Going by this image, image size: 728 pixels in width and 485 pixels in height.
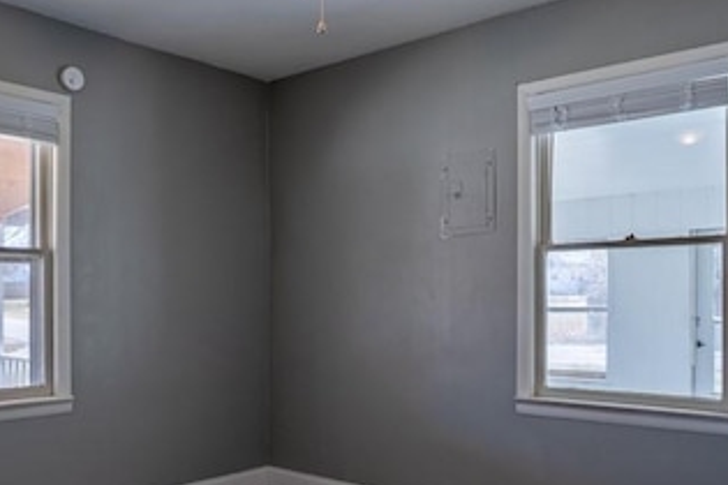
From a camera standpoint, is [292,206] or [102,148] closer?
[102,148]

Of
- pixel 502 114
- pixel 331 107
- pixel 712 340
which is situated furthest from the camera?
pixel 331 107

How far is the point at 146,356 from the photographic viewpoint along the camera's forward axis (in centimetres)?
399

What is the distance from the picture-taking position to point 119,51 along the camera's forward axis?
13.1 feet

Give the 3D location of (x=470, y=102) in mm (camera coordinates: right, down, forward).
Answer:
(535, -703, 3933)

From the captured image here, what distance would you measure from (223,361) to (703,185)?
108 inches

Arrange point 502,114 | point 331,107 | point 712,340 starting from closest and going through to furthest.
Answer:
1. point 712,340
2. point 502,114
3. point 331,107

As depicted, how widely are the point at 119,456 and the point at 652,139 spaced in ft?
10.1

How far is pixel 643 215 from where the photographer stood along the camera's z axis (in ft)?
11.3

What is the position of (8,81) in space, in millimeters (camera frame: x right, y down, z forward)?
(-1699, -755, 3466)

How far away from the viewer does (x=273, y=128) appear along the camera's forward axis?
4821 mm

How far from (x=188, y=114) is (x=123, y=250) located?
931 millimetres

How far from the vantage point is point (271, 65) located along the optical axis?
4534 millimetres

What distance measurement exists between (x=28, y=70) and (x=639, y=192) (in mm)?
2946

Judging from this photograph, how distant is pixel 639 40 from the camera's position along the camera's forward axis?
3.45m

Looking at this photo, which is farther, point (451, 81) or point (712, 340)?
point (451, 81)

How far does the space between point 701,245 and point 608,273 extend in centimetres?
41

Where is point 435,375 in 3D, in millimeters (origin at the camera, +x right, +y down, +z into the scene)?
(381, 728, 3937)

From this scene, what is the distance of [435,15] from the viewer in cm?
382

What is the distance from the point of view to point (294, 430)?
453cm

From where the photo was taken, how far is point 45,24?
12.0 ft

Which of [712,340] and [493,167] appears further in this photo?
[493,167]

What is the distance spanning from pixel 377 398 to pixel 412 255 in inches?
33.4
